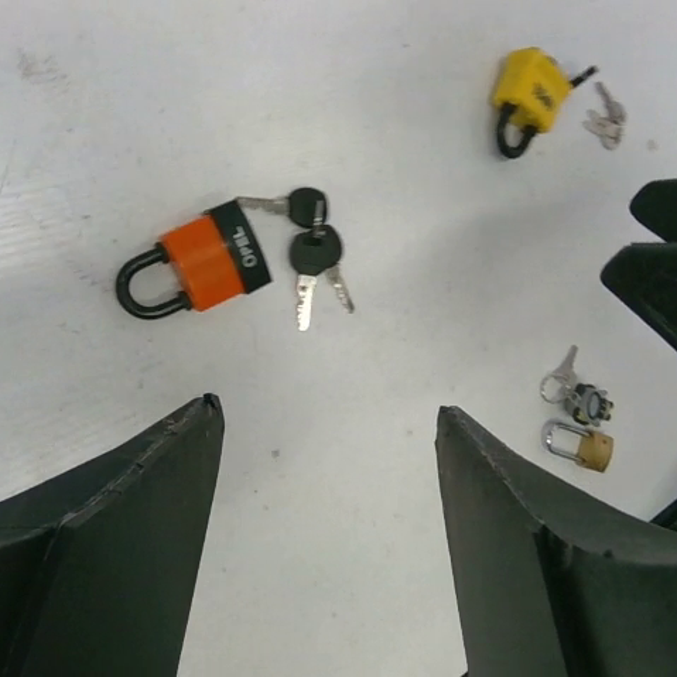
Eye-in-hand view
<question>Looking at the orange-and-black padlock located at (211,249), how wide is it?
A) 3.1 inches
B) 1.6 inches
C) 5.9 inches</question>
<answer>B</answer>
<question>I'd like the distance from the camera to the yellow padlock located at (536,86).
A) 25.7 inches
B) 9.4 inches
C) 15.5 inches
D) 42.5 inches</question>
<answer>C</answer>
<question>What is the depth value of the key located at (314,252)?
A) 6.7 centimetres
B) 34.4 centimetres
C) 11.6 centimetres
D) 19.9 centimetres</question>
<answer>B</answer>
